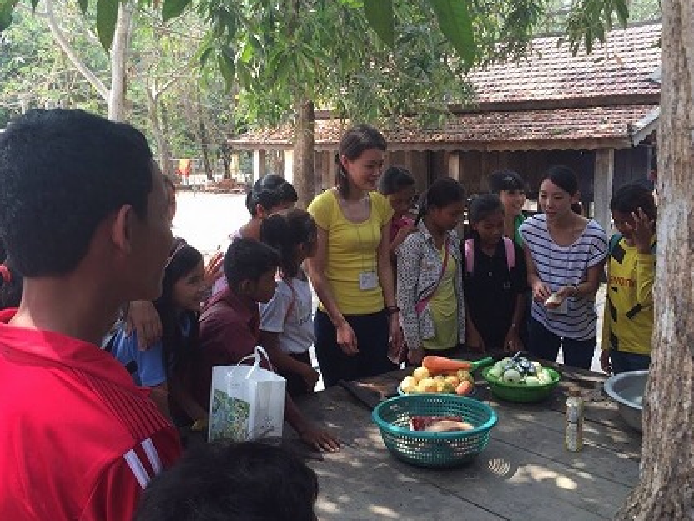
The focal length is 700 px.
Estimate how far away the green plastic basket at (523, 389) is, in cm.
276.8
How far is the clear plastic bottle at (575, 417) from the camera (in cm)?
234.0
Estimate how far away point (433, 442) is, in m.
2.18
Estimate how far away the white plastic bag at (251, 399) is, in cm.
196.0
